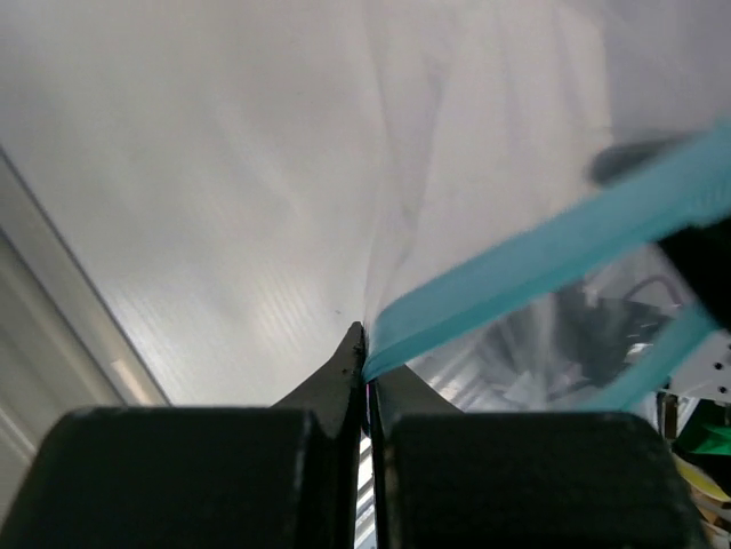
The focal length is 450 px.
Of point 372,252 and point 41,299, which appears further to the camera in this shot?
point 372,252

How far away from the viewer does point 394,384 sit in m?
0.094

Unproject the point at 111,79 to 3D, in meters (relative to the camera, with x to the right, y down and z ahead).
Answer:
(-0.131, -0.102, 0.229)

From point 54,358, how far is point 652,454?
0.272m

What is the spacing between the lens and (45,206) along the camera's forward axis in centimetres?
21.9

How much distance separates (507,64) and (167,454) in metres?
0.473

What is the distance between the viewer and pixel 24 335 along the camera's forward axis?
0.724 ft

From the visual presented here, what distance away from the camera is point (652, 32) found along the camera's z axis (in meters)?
0.525

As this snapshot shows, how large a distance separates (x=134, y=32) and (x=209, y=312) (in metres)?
0.160

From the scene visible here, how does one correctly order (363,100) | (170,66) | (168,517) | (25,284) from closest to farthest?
(168,517) → (25,284) → (170,66) → (363,100)

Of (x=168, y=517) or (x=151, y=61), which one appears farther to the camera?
(x=151, y=61)

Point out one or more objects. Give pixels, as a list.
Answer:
- zipper (537, 257)

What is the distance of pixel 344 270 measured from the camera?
1.112ft

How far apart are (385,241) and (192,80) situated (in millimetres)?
179

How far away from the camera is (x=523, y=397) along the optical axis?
0.495 m

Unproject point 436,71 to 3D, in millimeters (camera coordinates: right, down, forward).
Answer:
(61, -170, 368)

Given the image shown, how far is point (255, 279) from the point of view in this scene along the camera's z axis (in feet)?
0.966

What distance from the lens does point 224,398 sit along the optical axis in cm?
29.2
